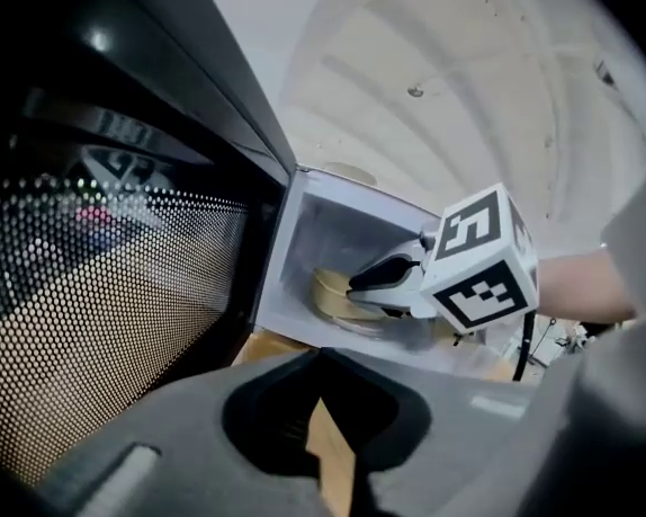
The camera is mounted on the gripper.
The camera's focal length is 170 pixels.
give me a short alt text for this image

A gripper with a marker cube handles a tan rounded object beside an open mesh-panelled door.

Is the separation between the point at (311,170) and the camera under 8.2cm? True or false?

False

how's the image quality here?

Somewhat soft, with fisheye distortion

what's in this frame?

A wrist or gripper camera view of another gripper with a black-and-white marker cube holding a tan rounded object at a white box-like cavity, with a dark perforated mesh panel on the left.

